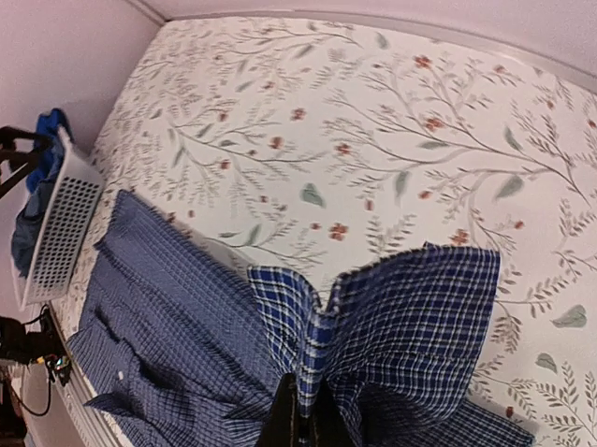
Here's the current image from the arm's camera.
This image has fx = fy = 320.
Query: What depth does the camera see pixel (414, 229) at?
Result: ~242 mm
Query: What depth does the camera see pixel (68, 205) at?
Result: ~466 mm
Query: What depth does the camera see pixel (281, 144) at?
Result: ~320 mm
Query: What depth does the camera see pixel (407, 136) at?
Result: ~258 mm
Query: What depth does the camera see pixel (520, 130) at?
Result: ~210 mm
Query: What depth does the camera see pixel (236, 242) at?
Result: ~324 mm
